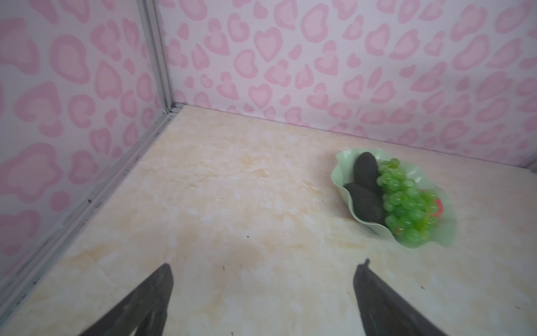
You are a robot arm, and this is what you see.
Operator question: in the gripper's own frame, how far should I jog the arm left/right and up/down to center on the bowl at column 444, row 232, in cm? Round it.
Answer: right by 31 centimetres, then down by 14 centimetres
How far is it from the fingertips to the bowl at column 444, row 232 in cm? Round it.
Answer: roughly 38 centimetres
